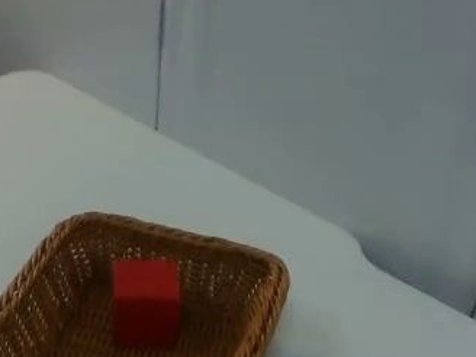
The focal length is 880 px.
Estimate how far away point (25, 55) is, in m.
1.088
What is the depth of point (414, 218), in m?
0.790
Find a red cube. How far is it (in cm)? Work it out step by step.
Location: (147, 302)
Endpoints: (146, 260), (146, 346)
Span in the image = 346 - 260 = 86 px
Physical span: about 6.7 cm
Depth = focal length * physical span / span in the image = 880 * 6.7 / 86 = 68.6 cm
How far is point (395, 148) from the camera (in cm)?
77.1
